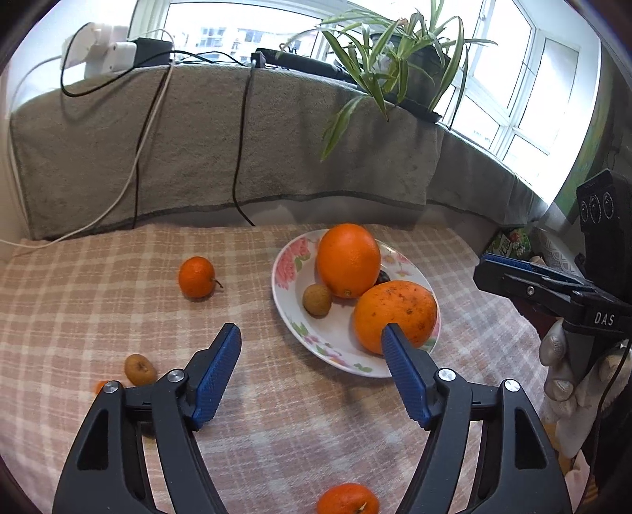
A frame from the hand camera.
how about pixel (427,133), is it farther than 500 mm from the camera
No.
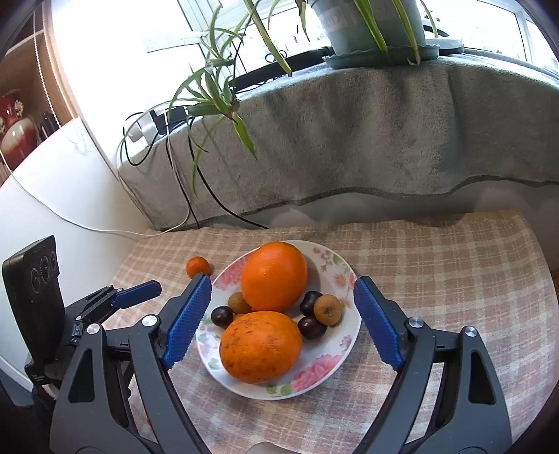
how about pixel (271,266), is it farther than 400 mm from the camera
No.
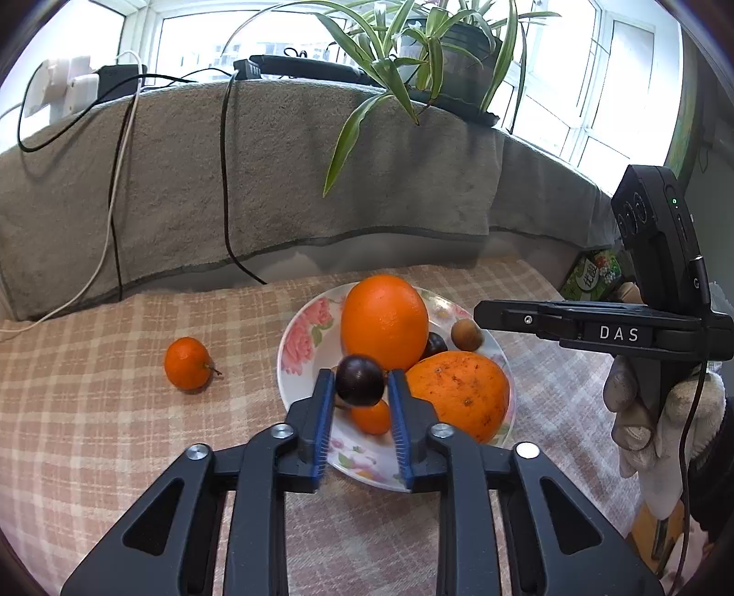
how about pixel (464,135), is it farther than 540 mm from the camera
No.
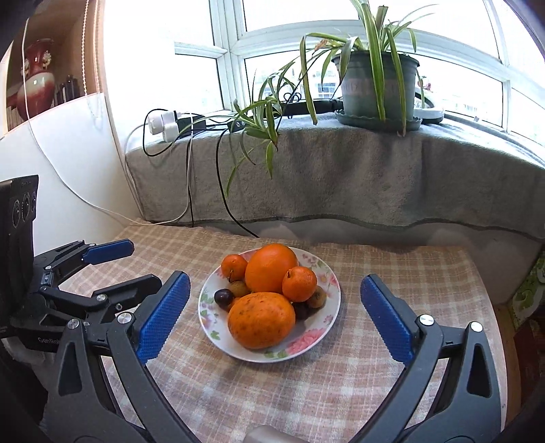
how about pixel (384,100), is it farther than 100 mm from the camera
Yes.
